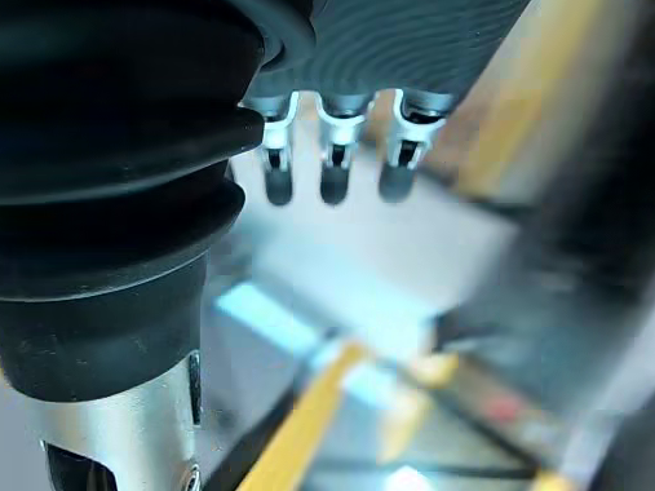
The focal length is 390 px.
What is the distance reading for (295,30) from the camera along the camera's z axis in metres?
0.06

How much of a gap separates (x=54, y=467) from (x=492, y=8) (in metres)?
0.13

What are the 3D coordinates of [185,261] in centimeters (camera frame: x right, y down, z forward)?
(-2.5, 0.3, 6.8)

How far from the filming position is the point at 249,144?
0.07 meters

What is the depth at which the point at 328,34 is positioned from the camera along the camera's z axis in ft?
0.26

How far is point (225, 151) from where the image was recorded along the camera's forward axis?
63 mm

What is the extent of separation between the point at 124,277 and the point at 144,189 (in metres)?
0.01

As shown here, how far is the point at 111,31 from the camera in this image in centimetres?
4.5

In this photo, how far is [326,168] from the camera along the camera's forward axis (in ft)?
0.57

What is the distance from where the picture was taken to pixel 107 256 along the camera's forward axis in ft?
0.19

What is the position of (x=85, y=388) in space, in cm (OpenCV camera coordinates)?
(-4.7, 2.8, 7.2)

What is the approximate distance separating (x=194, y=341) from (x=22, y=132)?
5.7 centimetres

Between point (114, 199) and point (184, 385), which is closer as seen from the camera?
point (114, 199)

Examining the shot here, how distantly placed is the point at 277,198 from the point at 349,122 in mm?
56

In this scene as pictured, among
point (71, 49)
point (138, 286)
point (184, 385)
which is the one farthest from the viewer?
point (184, 385)

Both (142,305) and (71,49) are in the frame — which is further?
(142,305)

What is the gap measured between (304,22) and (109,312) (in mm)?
59

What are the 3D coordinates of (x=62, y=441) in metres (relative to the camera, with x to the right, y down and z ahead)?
(-0.054, 0.040, 0.076)

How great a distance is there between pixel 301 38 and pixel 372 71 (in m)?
0.03

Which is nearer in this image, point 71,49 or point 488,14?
point 71,49

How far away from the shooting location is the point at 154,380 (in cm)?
8.0

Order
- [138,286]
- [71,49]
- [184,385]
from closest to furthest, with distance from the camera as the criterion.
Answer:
1. [71,49]
2. [138,286]
3. [184,385]

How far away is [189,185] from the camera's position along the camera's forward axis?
2.65 inches
